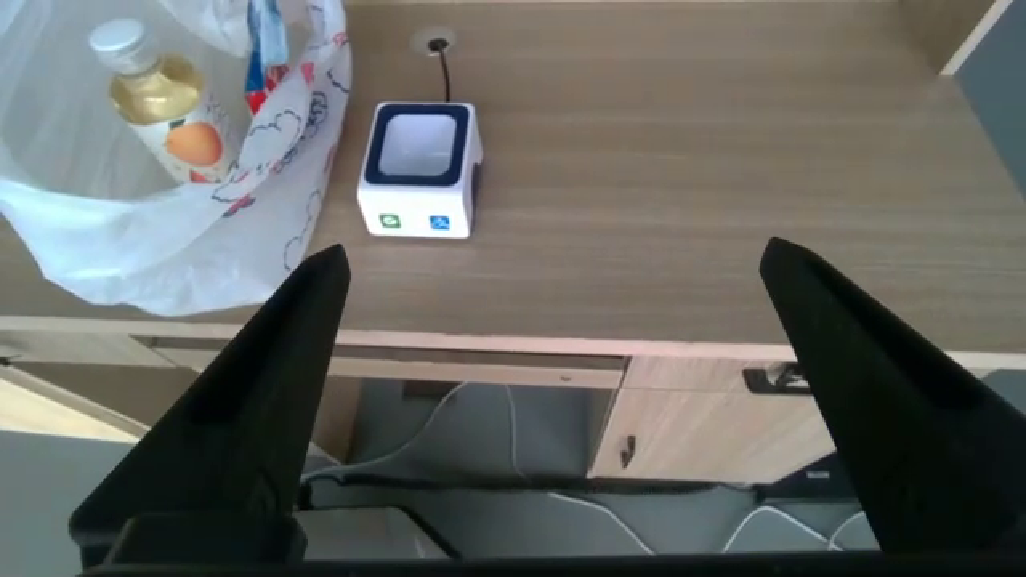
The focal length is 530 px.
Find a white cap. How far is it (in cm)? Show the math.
Position in the image: (122, 47)
Edge pixels: (100, 58), (146, 36)
Span in pixels = √((146 - 100)² + (58 - 36)²) = 51 px
Actual span ≈ 3.5 cm
Depth = focal length · actual span / span in pixels = 530 · 3.5 / 51 = 36.4 cm
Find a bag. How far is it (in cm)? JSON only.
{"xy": [186, 249], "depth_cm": 39.6}
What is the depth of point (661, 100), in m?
0.546
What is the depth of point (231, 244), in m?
0.417
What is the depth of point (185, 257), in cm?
39.5
